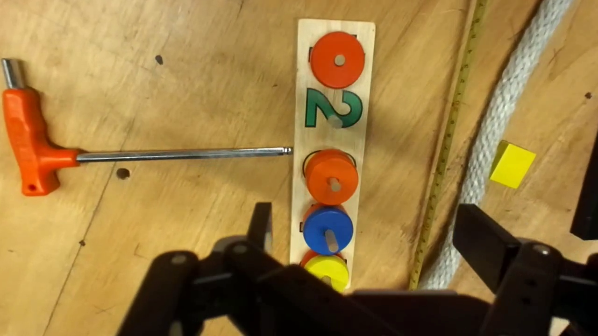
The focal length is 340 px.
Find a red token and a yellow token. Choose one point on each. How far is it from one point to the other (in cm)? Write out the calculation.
Red token: pixel (338, 72), depth: about 22.9 cm
Yellow token: pixel (336, 270), depth: about 27.7 cm
Offset across the image: about 14.7 cm
Depth offset = 27.7 - 22.9 = 4.8 cm
Straight-line distance = sqrt(offset across the image^2 + depth offset^2) = sqrt(14.7^2 + 4.8^2) = 15.5 cm
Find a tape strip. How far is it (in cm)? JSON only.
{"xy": [448, 130], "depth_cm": 25.6}
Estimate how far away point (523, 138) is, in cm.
28.0
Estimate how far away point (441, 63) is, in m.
0.255
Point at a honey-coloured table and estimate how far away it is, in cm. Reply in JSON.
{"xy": [210, 107], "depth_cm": 24.9}
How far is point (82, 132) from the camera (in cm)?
24.6
